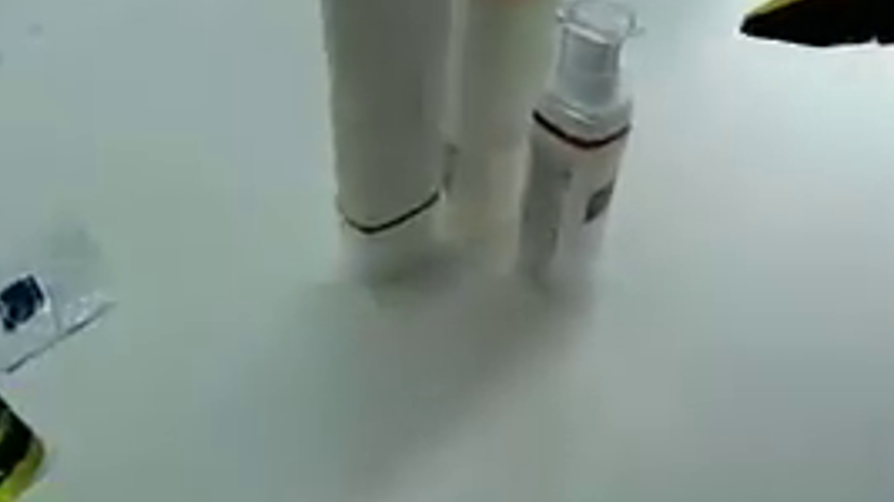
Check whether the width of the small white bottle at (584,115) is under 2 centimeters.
No.
